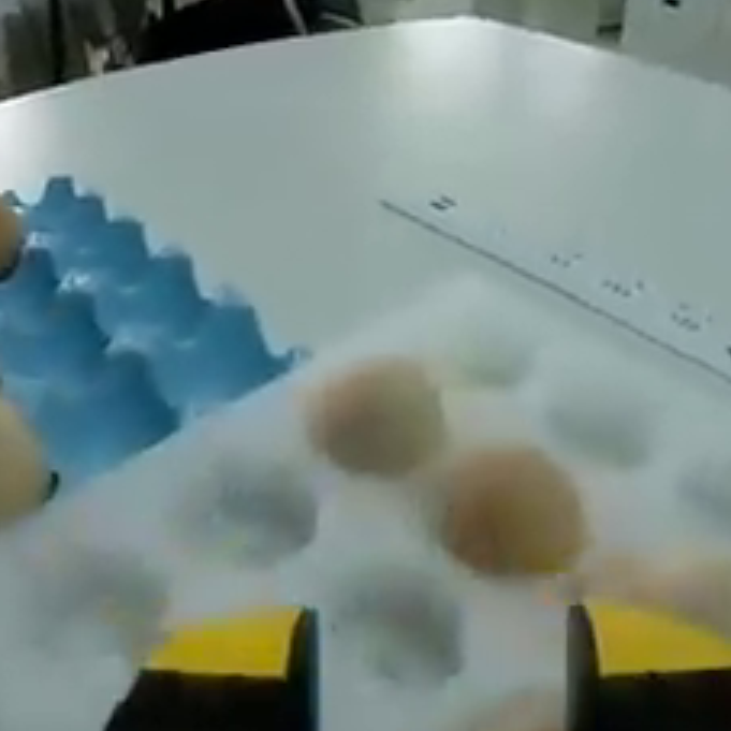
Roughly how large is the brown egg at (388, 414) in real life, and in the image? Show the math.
Real size ≈ 3.9 cm
Edges: (319, 449), (437, 390)
Apparent size = √((437 - 319)² + (449 - 390)²) = 132 px
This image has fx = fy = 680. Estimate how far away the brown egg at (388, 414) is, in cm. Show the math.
Distance from the camera = focal length × real size / apparent size = 680 × 3.9 / 132 = 20.1 cm
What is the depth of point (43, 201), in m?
0.342
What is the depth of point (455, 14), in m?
3.024
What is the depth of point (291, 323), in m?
0.301
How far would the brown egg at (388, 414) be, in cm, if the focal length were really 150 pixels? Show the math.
Distance from the camera = focal length × real size / apparent size = 150 × 3.9 / 132 = 4.4 cm
